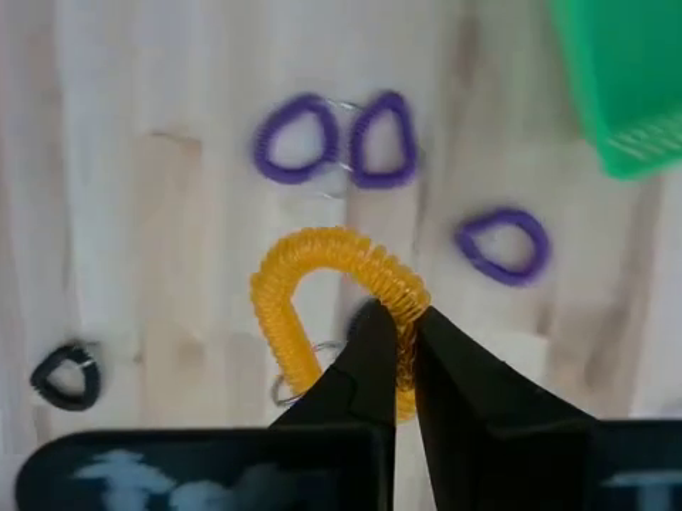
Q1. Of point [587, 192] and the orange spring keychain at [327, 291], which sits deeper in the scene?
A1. orange spring keychain at [327, 291]

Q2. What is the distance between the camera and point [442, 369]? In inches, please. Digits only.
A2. 2.9

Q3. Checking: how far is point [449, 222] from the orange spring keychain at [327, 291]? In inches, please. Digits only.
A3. 3.4

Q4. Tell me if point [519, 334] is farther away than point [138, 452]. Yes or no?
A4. Yes

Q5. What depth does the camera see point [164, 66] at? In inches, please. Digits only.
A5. 10.8

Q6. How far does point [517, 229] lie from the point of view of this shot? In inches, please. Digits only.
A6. 10.3

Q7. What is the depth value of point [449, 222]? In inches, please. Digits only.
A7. 10.6

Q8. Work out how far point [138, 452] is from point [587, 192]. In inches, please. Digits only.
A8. 10.6

